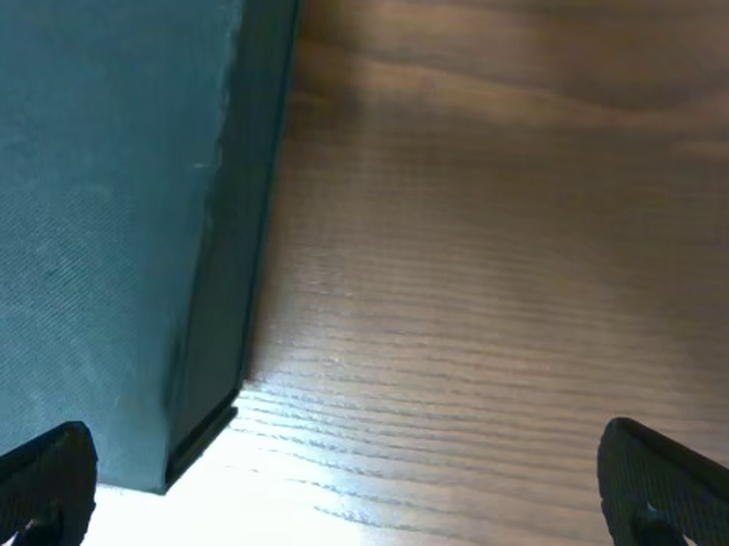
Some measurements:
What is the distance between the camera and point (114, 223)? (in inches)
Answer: 4.8 inches
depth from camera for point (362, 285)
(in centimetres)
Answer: 20.7 centimetres
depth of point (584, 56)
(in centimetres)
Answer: 20.9 centimetres
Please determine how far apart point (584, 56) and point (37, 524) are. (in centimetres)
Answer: 22.8 centimetres
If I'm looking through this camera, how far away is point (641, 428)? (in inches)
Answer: 3.5 inches
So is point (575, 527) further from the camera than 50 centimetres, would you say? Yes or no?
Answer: No
